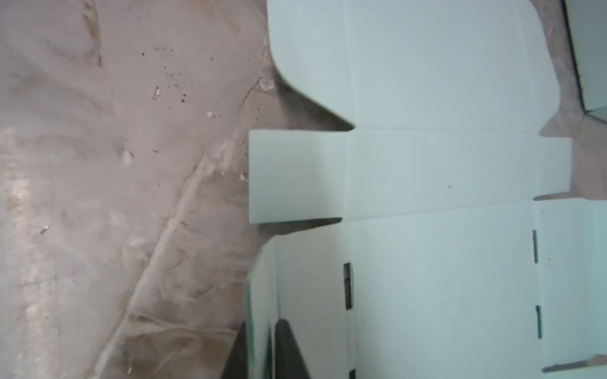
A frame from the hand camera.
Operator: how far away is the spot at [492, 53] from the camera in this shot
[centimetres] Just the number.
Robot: 19.0
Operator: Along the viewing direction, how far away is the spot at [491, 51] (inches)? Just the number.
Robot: 7.5
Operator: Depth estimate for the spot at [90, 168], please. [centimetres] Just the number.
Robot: 10.4
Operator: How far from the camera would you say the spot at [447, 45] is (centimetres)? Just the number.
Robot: 17.3
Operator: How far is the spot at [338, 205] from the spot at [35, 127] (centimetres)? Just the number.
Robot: 13.3
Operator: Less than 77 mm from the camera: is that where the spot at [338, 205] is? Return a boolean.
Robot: False
